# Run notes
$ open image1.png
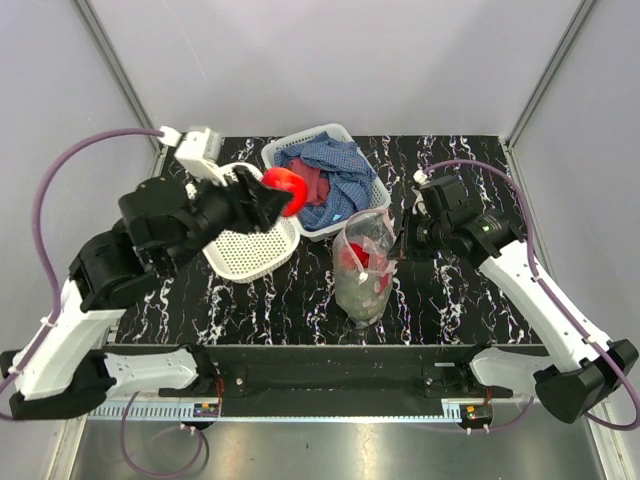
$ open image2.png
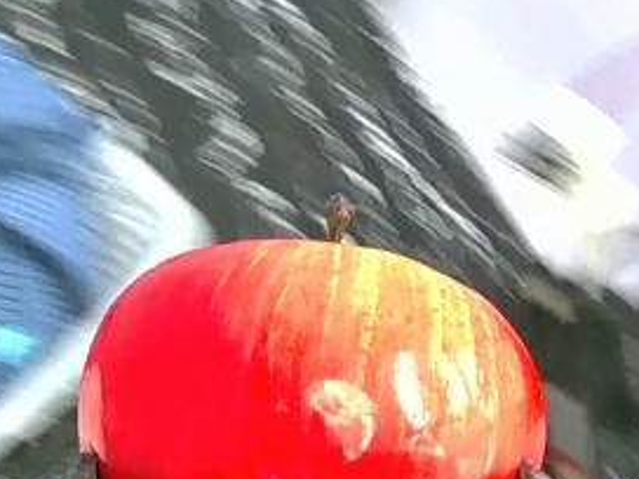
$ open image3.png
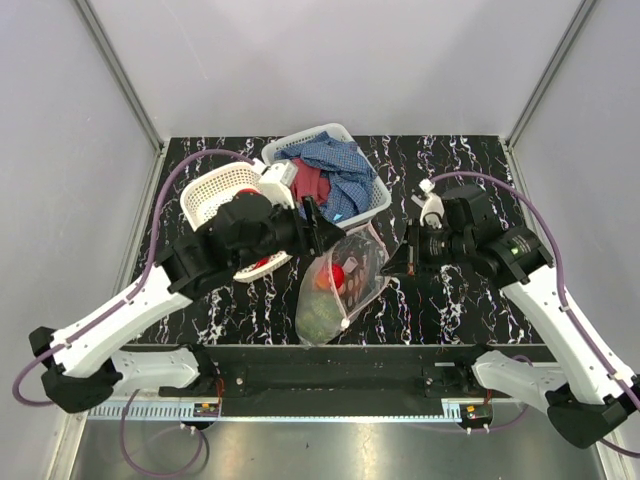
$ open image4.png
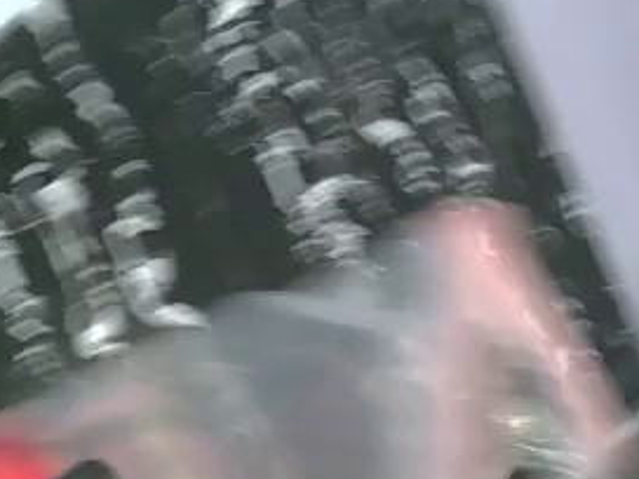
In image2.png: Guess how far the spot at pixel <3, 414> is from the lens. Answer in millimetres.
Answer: About 491 mm.
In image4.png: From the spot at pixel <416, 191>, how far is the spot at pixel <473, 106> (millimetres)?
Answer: About 104 mm.
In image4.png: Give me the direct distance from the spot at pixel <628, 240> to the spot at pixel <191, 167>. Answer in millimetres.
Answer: About 428 mm.
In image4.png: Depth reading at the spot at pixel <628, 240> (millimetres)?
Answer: About 799 mm.
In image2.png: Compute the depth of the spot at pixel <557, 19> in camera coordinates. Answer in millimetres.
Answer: About 909 mm.
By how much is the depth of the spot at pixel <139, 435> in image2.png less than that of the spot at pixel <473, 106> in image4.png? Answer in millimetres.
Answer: 588 mm.
